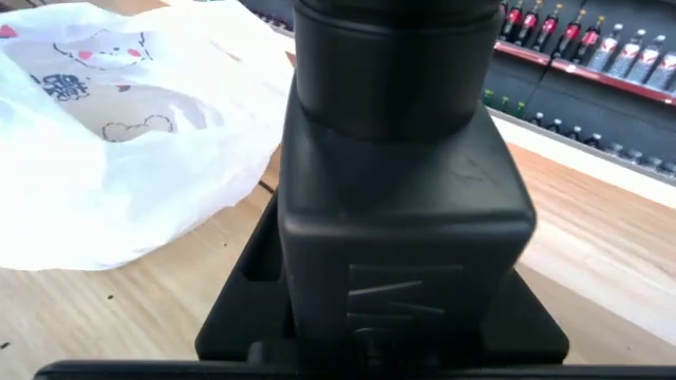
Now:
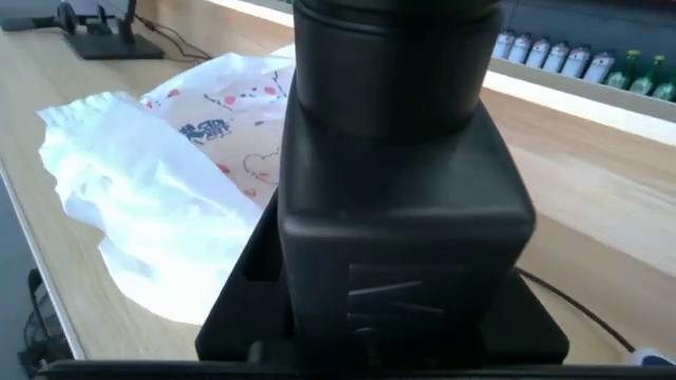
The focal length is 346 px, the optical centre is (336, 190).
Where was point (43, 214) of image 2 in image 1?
out of view
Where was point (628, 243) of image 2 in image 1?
hidden
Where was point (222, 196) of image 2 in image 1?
[44, 103]
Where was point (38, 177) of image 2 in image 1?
out of view
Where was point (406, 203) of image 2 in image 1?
on the gripper
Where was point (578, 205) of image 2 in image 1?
hidden
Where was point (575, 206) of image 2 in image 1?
hidden
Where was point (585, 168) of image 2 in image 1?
hidden
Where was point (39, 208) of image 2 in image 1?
out of view
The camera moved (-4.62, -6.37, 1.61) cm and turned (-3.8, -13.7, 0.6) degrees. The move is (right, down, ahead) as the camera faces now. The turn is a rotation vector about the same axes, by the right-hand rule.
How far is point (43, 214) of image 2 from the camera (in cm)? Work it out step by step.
Same point in image 1: out of view, so can't triangulate
Estimated depth ≈ 30.5 cm
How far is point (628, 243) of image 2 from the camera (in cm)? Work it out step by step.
Same point in image 1: hidden, so can't triangulate
Estimated depth ≈ 42.0 cm
